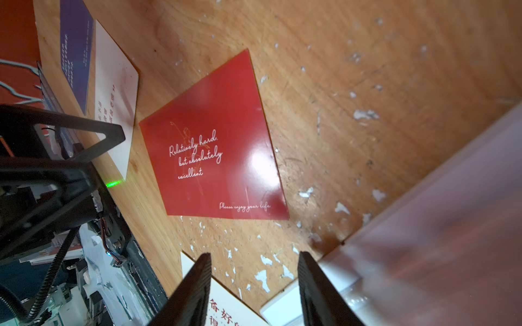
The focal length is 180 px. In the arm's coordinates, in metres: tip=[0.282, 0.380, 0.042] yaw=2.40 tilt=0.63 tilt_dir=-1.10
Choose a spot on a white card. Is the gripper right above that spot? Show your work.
White card: at (117, 74)
Spot straight below the gripper: (279, 237)
Offset right in the image ≈ -0.191 m
Offset up in the image ≈ 0.105 m
Image right, in the arm's axes = (cos(yaw), sin(yaw)) = (cos(2.40), sin(2.40)) = (-0.737, 0.675)
Image up, in the arm's axes = (-sin(yaw), cos(yaw)) = (-0.675, -0.737)
Move = offset right · image right + offset up · image up = -0.191 · (-0.737, 0.675) + 0.105 · (-0.675, -0.737) = (0.070, -0.206) m
New position = tip + move = (0.282, 0.380) + (0.070, -0.206) = (0.352, 0.174) m
Distance to move = √(0.070² + (-0.206)²) = 0.218 m
Lined up (within 0.02 m)? 0.218 ≥ 0.02, so no
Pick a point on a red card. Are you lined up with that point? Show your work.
Red card: at (209, 144)
Spot straight below the gripper: (279, 237)
Offset right in the image ≈ -0.058 m
Offset up in the image ≈ 0.050 m
Image right, in the arm's axes = (cos(yaw), sin(yaw)) = (cos(2.40), sin(2.40)) = (-0.737, 0.675)
Image up, in the arm's axes = (-sin(yaw), cos(yaw)) = (-0.675, -0.737)
Move = offset right · image right + offset up · image up = -0.058 · (-0.737, 0.675) + 0.050 · (-0.675, -0.737) = (0.009, -0.076) m
New position = tip + move = (0.282, 0.380) + (0.009, -0.076) = (0.291, 0.304) m
Distance to move = √(0.009² + (-0.076)²) = 0.077 m
Lined up (within 0.02 m)? 0.077 ≥ 0.02, so no
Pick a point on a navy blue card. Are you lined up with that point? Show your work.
Navy blue card: at (77, 24)
Spot straight below the gripper: (279, 237)
Offset right in the image ≈ -0.277 m
Offset up in the image ≈ 0.165 m
Image right, in the arm's axes = (cos(yaw), sin(yaw)) = (cos(2.40), sin(2.40)) = (-0.737, 0.675)
Image up, in the arm's axes = (-sin(yaw), cos(yaw)) = (-0.675, -0.737)
Move = offset right · image right + offset up · image up = -0.277 · (-0.737, 0.675) + 0.165 · (-0.675, -0.737) = (0.093, -0.309) m
New position = tip + move = (0.282, 0.380) + (0.093, -0.309) = (0.375, 0.071) m
Distance to move = √(0.093² + (-0.309)²) = 0.323 m
Lined up (within 0.02 m)? 0.323 ≥ 0.02, so no
